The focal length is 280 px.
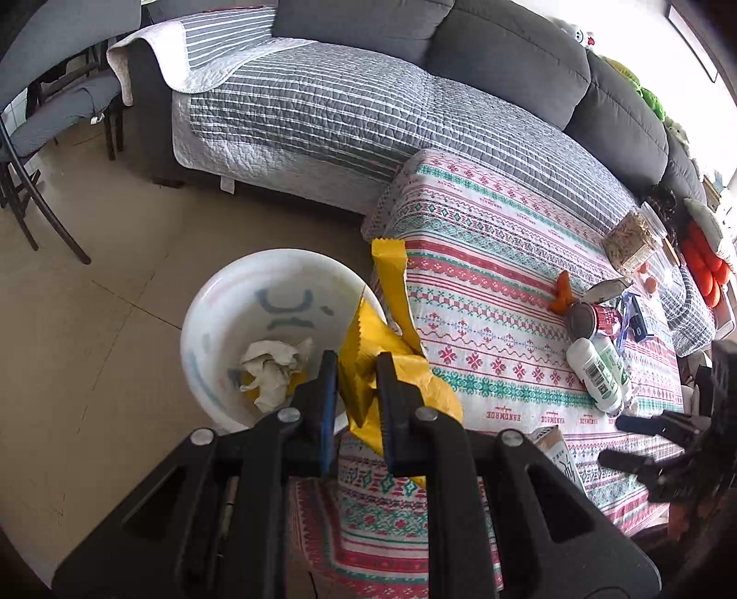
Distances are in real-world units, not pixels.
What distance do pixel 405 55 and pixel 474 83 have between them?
0.783ft

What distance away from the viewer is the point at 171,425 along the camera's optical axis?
402 millimetres

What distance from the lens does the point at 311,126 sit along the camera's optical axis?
18.31 inches

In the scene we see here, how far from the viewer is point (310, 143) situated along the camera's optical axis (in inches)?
19.61

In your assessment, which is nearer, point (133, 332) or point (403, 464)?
point (403, 464)

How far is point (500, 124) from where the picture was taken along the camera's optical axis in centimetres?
48.7

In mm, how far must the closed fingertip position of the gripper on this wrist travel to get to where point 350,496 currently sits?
131

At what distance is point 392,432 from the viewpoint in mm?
72

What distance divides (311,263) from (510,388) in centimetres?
23.0

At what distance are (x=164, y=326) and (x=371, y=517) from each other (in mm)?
548

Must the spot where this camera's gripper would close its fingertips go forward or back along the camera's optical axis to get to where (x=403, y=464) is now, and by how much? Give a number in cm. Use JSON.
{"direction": "back", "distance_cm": 6.7}

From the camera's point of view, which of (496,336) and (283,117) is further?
(283,117)

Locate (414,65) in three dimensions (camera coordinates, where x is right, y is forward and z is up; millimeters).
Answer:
(182, 675, 708)

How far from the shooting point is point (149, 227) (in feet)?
2.033

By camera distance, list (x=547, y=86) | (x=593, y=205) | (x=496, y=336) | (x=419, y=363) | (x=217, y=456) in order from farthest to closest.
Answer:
(x=547, y=86) → (x=593, y=205) → (x=496, y=336) → (x=419, y=363) → (x=217, y=456)

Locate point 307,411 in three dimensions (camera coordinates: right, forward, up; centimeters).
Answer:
(-1.5, 7.9, -3.7)

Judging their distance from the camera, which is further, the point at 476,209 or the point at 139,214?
the point at 139,214

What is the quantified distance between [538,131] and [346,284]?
0.736 m

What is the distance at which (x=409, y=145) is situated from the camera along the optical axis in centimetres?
45.4

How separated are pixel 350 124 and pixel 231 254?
15.70 inches

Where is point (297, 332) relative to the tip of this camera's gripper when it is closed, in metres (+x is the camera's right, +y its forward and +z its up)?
(-0.084, 0.262, -0.026)

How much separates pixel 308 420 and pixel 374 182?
1.746ft

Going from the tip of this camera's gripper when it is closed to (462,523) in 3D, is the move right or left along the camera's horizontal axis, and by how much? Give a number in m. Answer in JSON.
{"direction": "right", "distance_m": 0.021}

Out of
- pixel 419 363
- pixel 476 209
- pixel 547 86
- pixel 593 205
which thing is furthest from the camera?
pixel 547 86

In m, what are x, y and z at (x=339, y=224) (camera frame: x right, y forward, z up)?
(-0.046, 0.736, 0.173)

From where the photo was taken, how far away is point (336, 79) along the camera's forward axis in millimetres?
431

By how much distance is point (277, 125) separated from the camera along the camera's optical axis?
1.560 feet
